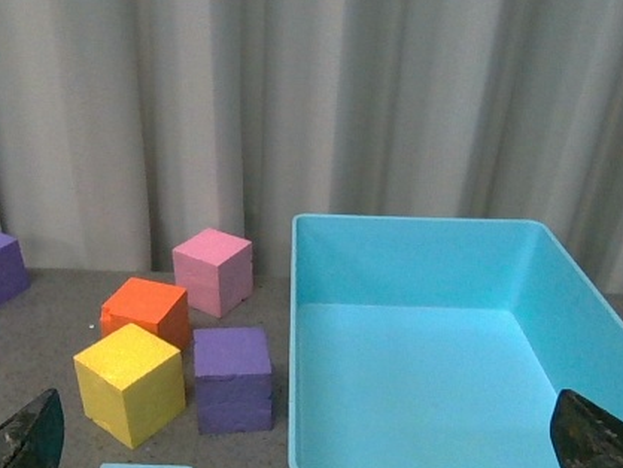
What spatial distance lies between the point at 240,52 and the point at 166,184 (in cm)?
17.0

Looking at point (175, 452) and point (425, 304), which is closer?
point (175, 452)

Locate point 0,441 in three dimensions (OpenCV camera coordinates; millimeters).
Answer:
(-43, 29, 77)

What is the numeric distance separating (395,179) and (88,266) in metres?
0.375

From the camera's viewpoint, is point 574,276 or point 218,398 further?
point 574,276

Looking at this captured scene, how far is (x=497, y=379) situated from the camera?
53.5 centimetres

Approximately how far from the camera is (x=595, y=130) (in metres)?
0.635

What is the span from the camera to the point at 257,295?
643 mm

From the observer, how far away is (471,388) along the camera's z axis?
1.712 ft

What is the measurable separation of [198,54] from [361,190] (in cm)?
24.1

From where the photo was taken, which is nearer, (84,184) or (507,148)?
(84,184)

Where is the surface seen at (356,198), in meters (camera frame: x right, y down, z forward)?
(0.051, -0.039, 0.699)

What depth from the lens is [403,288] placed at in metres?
0.628

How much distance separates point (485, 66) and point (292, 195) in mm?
237

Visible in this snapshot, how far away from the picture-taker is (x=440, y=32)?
0.615 meters

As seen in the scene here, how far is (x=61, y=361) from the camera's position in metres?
0.522

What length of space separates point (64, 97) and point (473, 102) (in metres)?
0.408

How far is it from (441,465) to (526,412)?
102 millimetres

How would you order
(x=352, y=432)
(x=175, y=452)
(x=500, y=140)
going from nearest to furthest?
(x=175, y=452) → (x=352, y=432) → (x=500, y=140)

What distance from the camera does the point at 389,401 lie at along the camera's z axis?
49.9 cm

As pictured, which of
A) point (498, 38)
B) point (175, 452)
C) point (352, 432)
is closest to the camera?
point (175, 452)

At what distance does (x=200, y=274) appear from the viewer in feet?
1.947

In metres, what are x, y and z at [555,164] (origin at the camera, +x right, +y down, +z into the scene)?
(0.257, -0.072, 0.665)
